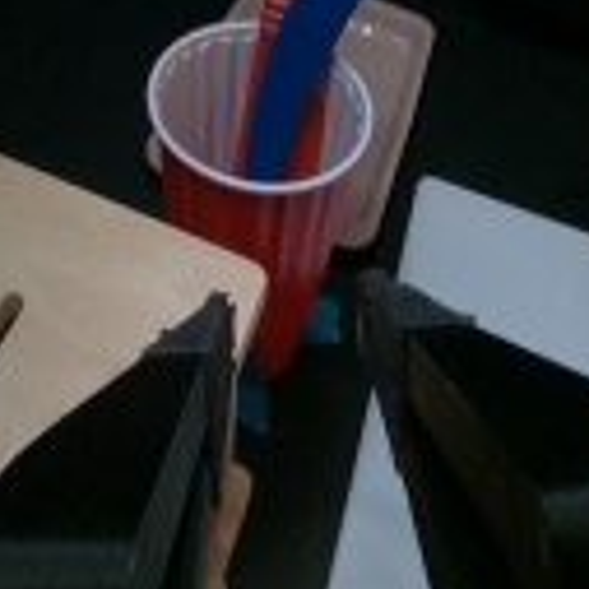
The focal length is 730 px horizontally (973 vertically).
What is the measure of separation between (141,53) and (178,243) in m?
0.284

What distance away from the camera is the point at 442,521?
4.61 inches

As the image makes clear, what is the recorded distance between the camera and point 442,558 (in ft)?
0.374

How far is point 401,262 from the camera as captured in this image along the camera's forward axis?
1.363 ft

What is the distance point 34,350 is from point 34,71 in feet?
0.992

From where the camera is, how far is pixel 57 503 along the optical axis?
7.9 centimetres

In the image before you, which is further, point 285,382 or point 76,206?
point 285,382

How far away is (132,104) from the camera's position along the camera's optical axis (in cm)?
48.0

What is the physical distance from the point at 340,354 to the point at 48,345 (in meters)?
0.176

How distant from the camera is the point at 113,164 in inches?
17.64

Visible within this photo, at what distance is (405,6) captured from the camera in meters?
0.575

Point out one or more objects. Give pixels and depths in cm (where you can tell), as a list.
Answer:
- red cup [257,243]
- blue knife [326,20]: 32.5 cm

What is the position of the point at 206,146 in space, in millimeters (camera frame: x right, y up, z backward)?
(-45, 56, -364)

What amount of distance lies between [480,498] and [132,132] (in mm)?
407

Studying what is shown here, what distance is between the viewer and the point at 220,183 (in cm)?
28.2

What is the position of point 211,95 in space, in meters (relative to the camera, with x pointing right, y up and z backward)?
(-0.041, 0.074, -0.353)

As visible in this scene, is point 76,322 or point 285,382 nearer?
point 76,322

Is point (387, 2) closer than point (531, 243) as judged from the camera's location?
No
